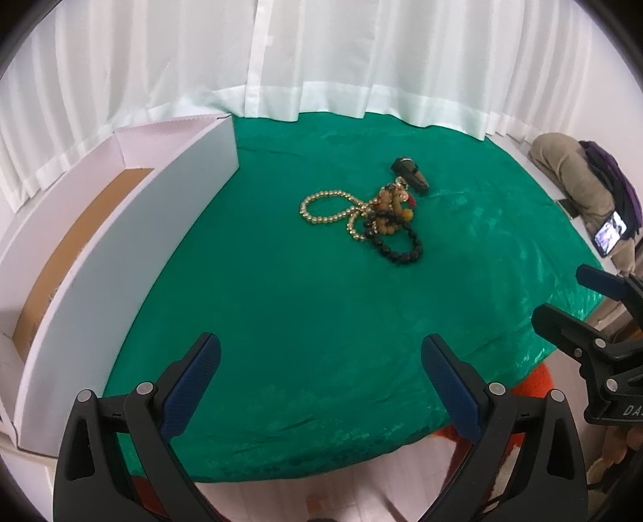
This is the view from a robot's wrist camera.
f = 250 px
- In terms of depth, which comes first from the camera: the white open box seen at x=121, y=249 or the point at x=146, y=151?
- the white open box seen at x=121, y=249
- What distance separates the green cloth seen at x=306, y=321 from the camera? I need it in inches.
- 8.9 inches
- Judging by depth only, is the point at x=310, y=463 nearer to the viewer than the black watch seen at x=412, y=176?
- yes
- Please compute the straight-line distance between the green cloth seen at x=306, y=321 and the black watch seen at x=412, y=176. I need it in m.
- 0.276 metres
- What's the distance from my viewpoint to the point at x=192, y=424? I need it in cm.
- 15.8 centimetres
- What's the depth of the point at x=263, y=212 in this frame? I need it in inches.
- 12.5 inches
